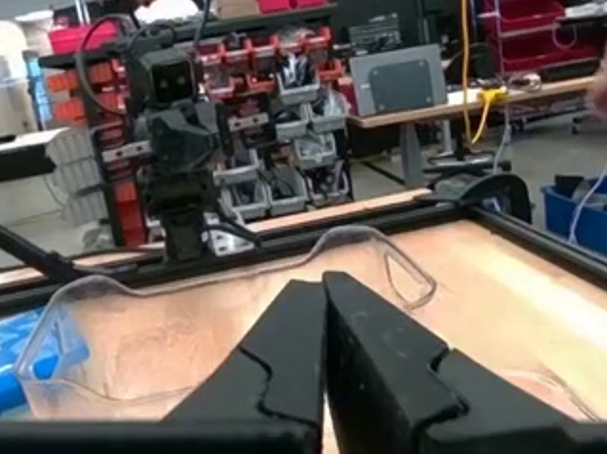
Between the spot at column 227, row 8 and the spot at column 432, row 128, how far is it (m)? Round it. Just the number. 1.0
What is the depth value of the spot at column 227, row 8 (m)? Round it. Just the number. 2.2
The spot at column 4, row 236 from the spot at column 594, row 238, distance (m)? Round it. Just the number. 2.6
The spot at column 478, row 223 — depth (m)? Round it. Just the number. 0.8
Verify: the spot at column 594, row 238 has smaller depth from the camera than the spot at column 4, row 236. No
From where this photo was taken, how far away is the spot at column 432, row 128 (m)? Round it. Just the number. 2.7
Give me the range from the camera to the spot at column 301, row 194. Report lengths in m. Round it. Just the number. 2.4
